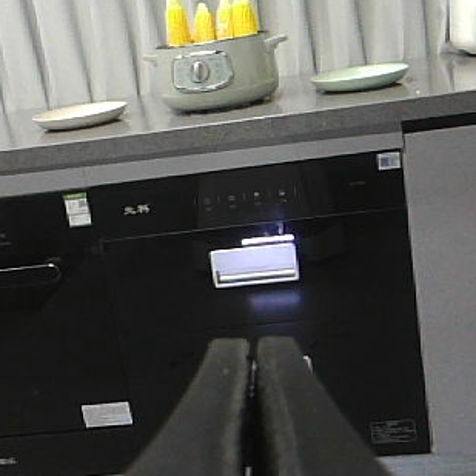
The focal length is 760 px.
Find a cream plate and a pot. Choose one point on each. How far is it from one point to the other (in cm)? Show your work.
Cream plate: at (91, 113), depth ≈ 155.6 cm
Pot: at (228, 73), depth ≈ 145.9 cm
Gap in the image plane ≈ 29.1 cm
Depth gap = 155.6 - 145.9 = 9.7 cm
Straight-line distance = √(gap in the image plane² + depth gap²) = √(29.1² + 9.7²) = 30.7 cm
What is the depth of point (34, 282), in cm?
148.0
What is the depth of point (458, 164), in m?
1.362
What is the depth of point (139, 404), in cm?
156.6
